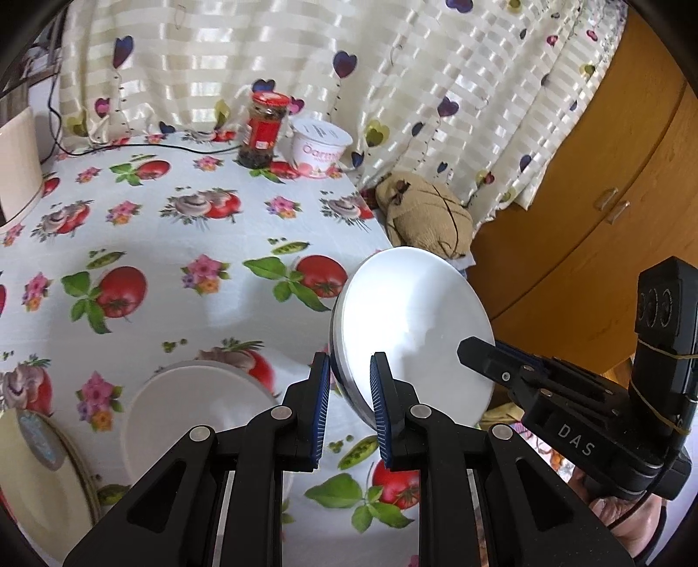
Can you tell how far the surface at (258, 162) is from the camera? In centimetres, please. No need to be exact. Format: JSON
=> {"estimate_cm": 41}
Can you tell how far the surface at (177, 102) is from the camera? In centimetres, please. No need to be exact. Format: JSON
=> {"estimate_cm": 34}
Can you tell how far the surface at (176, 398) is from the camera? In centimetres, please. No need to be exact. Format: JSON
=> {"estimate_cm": 13}
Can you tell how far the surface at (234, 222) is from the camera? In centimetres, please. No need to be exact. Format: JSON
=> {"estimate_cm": 33}
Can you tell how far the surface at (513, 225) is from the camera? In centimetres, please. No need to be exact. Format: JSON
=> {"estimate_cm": 80}
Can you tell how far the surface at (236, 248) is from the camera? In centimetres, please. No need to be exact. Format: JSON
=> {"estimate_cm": 30}
